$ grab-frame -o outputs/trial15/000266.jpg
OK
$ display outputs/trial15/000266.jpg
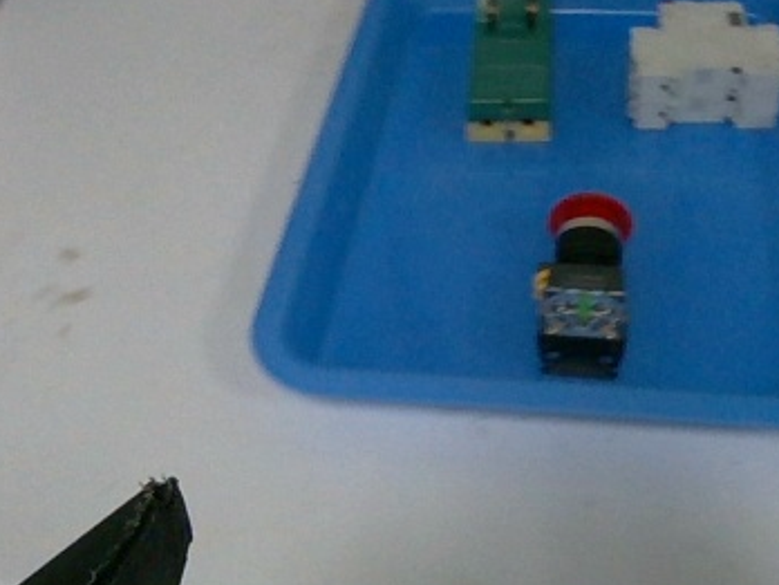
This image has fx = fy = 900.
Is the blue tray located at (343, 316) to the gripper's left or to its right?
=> left
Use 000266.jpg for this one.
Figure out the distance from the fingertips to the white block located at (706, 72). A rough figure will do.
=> approximately 409 millimeters
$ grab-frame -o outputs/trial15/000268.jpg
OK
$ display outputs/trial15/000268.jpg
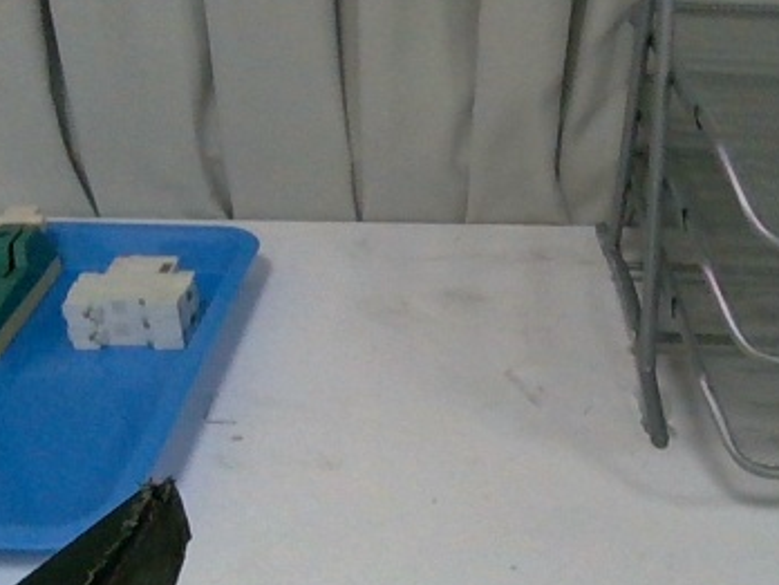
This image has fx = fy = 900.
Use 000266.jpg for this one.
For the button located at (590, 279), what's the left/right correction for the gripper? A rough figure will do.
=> 50 millimeters right
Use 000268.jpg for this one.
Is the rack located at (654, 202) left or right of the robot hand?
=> right
